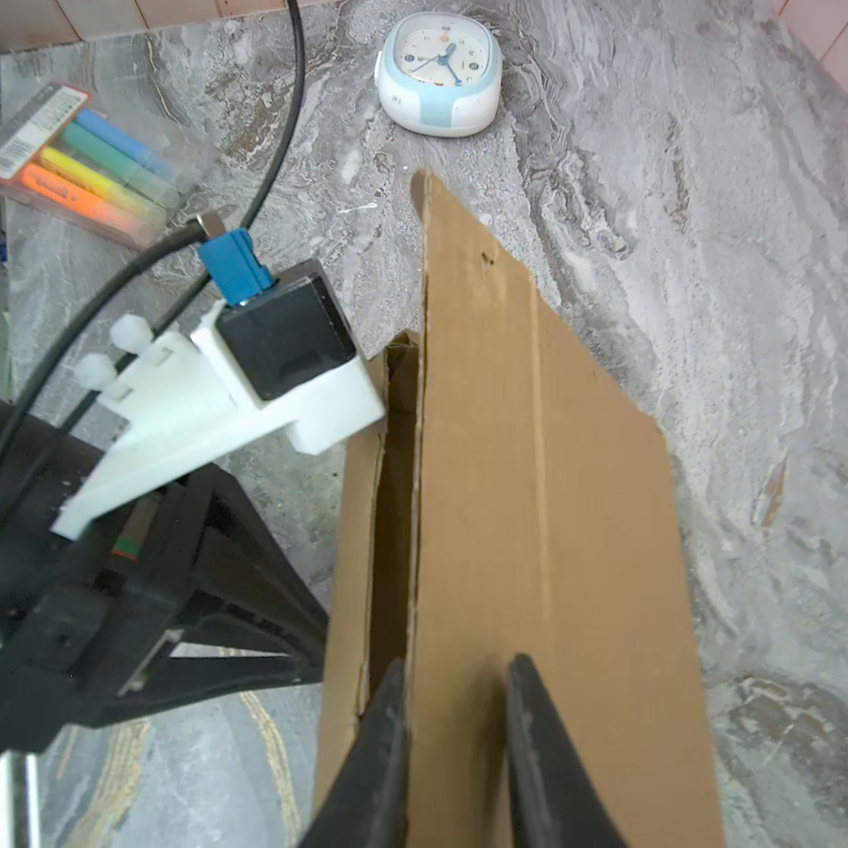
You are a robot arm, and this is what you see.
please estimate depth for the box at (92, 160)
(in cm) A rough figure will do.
34 centimetres.
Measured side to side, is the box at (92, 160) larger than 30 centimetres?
Nope
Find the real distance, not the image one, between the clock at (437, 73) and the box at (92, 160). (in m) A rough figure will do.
I get 0.25 metres.
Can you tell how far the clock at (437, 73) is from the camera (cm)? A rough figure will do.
Estimated at 37 centimetres.
